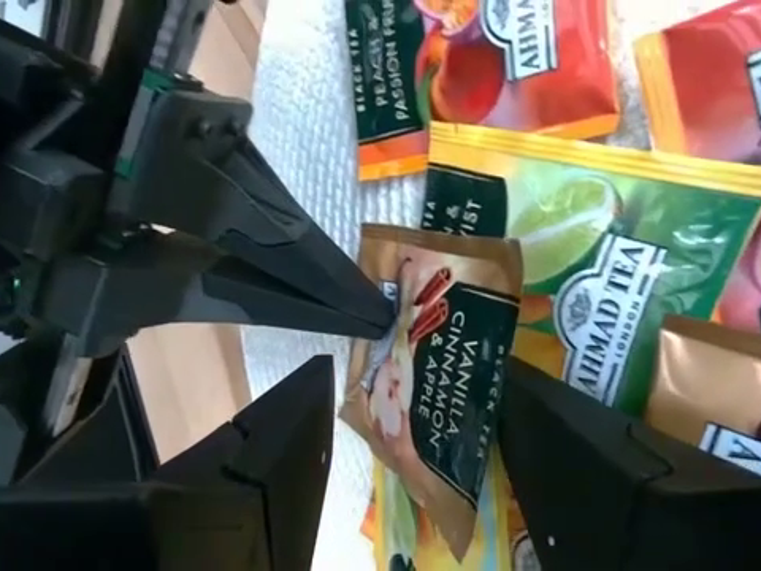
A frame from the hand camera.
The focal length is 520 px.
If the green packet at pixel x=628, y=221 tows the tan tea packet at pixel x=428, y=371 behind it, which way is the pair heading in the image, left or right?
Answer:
right
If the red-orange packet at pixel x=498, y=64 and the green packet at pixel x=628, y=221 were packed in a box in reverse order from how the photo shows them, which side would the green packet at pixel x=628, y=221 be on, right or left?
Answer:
left
